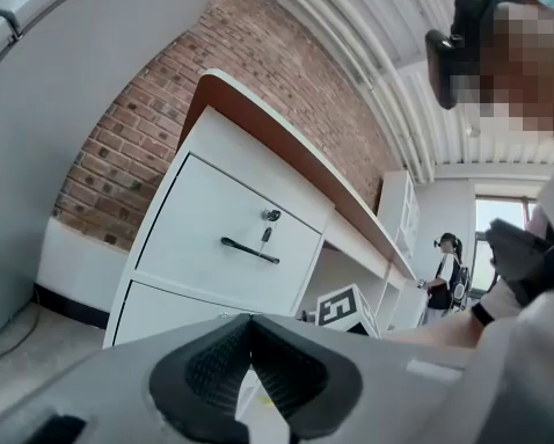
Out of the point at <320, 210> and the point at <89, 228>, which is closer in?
The point at <320, 210>.
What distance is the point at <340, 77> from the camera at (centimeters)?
143.0 centimeters.
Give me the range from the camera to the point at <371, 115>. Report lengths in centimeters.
183.9 centimeters.
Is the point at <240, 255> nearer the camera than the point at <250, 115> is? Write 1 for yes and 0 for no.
0
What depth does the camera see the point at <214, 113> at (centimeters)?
22.6 centimeters.
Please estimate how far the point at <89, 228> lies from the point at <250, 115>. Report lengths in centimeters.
73.9 centimeters.
